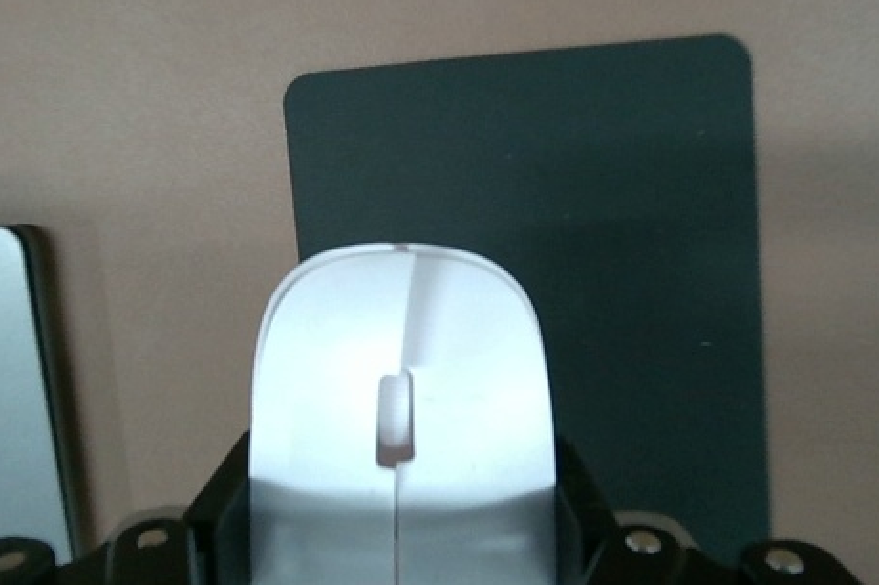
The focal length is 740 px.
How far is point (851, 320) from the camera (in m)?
0.256
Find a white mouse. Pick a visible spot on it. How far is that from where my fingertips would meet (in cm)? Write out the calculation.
Where the fingertips would meet: at (406, 494), depth: about 16.4 cm
White mouse: at (402, 415), depth: about 12.6 cm
Forward = object depth - fingertip depth = 12.6 - 16.4 = -3.8 cm
Right of the fingertips: about 0.2 cm
Down from the fingertips: about -2.8 cm
Distance = sqrt(forward^2 + right^2 + down^2) = sqrt((-3.8)^2 + 0.2^2 + (-2.8)^2) = 4.7 cm
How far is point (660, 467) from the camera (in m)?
0.266
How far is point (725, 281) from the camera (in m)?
0.258
